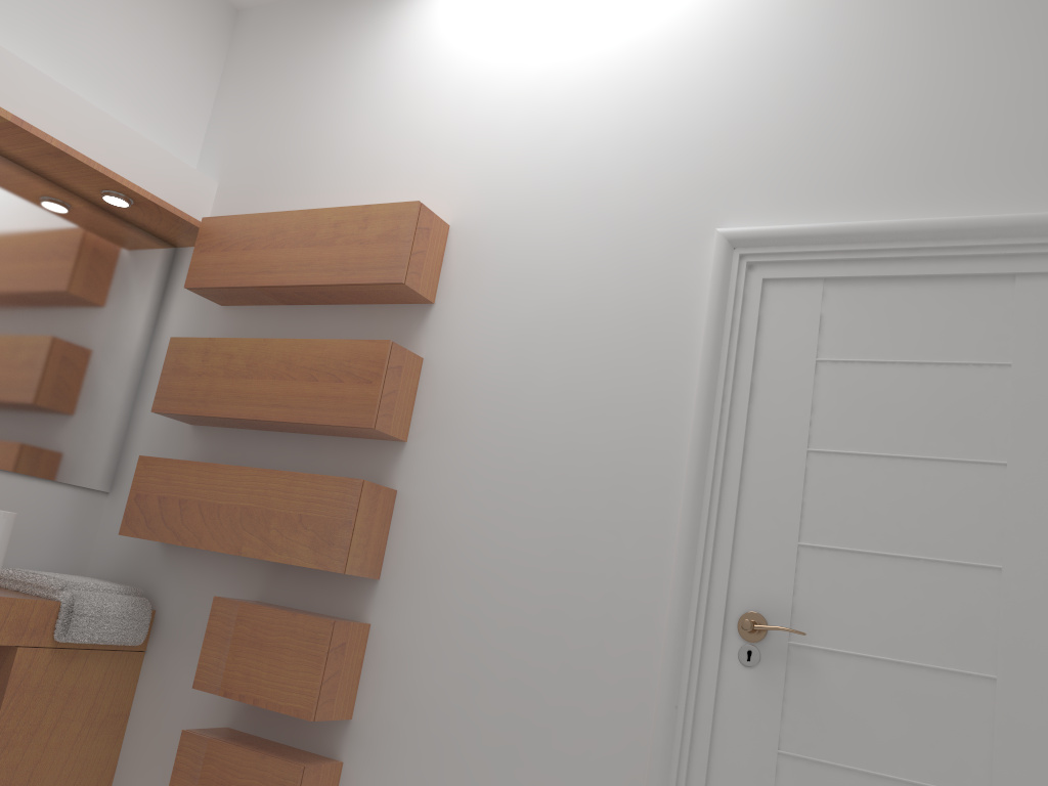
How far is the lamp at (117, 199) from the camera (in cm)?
283.6
